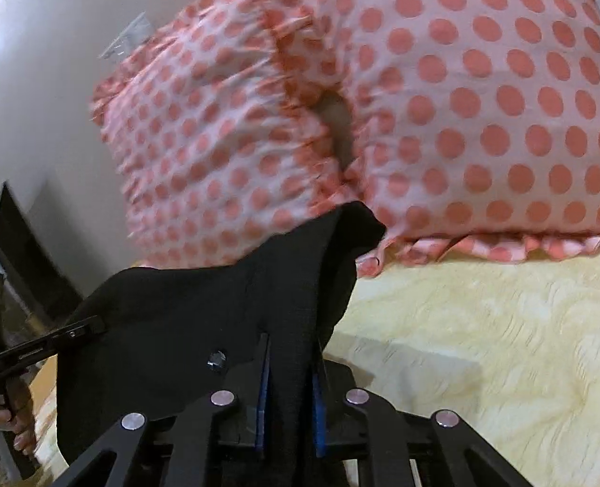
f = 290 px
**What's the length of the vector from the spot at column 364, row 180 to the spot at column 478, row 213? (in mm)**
150 millimeters

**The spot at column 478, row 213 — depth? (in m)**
0.254 meters

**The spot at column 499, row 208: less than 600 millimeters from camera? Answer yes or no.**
yes

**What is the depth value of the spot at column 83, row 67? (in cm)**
47.3 centimeters

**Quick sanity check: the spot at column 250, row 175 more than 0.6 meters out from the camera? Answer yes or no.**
no

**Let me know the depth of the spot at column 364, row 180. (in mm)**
356 millimeters

